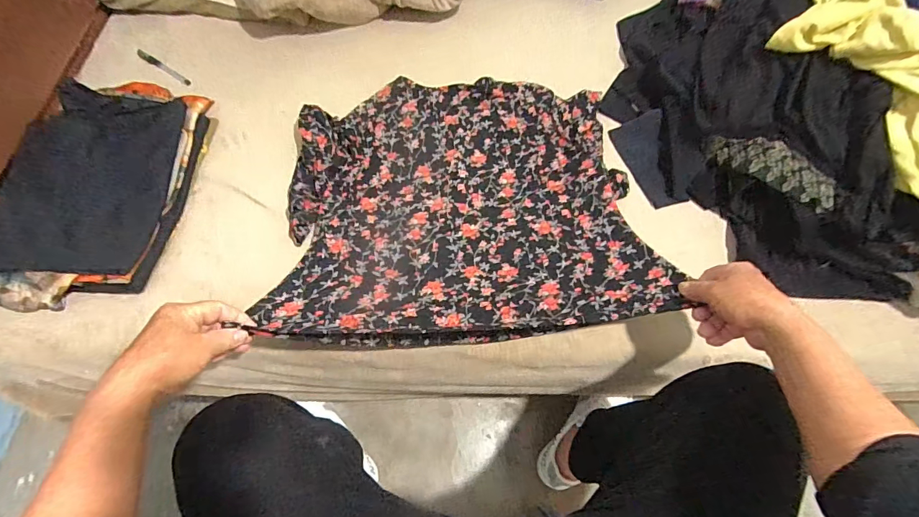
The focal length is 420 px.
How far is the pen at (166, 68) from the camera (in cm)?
78.9
